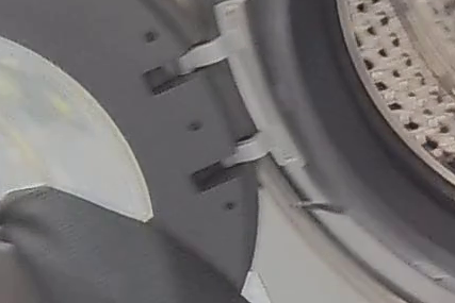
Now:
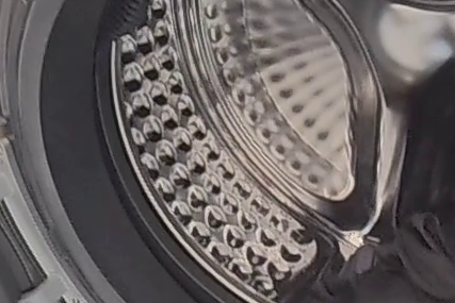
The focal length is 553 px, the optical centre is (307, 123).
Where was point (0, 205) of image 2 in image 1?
[225, 60]
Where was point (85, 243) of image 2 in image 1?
[310, 98]
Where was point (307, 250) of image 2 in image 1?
out of view
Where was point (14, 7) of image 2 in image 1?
out of view
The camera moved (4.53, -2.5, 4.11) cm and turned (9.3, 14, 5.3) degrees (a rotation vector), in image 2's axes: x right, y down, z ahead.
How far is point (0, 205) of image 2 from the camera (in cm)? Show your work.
Match in image 1: (225, 60)
Lens distortion: too large to triangulate
Estimated depth ~ 32.2 cm
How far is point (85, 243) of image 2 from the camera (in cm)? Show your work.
Match in image 1: (310, 98)
Lens distortion: too large to triangulate
Estimated depth ~ 31.3 cm
